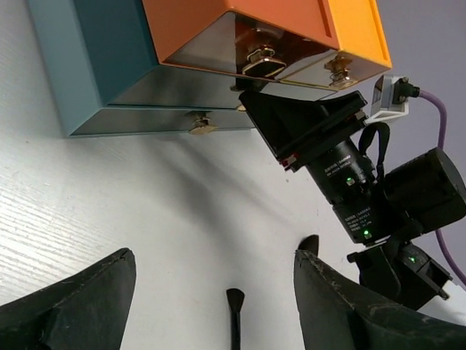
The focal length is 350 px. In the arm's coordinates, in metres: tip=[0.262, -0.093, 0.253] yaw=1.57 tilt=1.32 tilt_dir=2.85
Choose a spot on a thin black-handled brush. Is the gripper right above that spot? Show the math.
Thin black-handled brush: pixel (235, 296)
Going straight down, the gripper lands at: (17, 292)
Error right in the image ≈ 0.275 m
Error up in the image ≈ 0.014 m
Image right, in the arm's axes = (cos(yaw), sin(yaw)) = (cos(1.57), sin(1.57)) = (0.001, 1.000)
Image up, in the arm's axes = (-sin(yaw), cos(yaw)) = (-1.000, 0.001)
Move = error right × image right + error up × image up = 0.275 × (0.001, 1.000) + 0.014 × (-1.000, 0.001) = (-0.014, 0.275) m
Goal = tip + move = (0.262, -0.093) + (-0.014, 0.275) = (0.248, 0.182) m
Length of the move = √((-0.014)² + 0.275²) = 0.275 m
Lined up (within 0.02 m)? 0.275 ≥ 0.02, so no
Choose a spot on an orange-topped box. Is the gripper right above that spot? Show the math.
Orange-topped box: pixel (320, 44)
Going straight down, the gripper lands at: (17, 292)
Error right in the image ≈ 0.122 m
Error up in the image ≈ 0.200 m
Image right, in the arm's axes = (cos(yaw), sin(yaw)) = (cos(1.57), sin(1.57)) = (0.001, 1.000)
Image up, in the arm's axes = (-sin(yaw), cos(yaw)) = (-1.000, 0.001)
Move = error right × image right + error up × image up = 0.122 × (0.001, 1.000) + 0.200 × (-1.000, 0.001) = (-0.200, 0.122) m
Goal = tip + move = (0.262, -0.093) + (-0.200, 0.122) = (0.062, 0.029) m
Length of the move = √((-0.200)² + 0.122²) = 0.234 m
Lined up (within 0.02 m)? 0.234 ≥ 0.02, so no
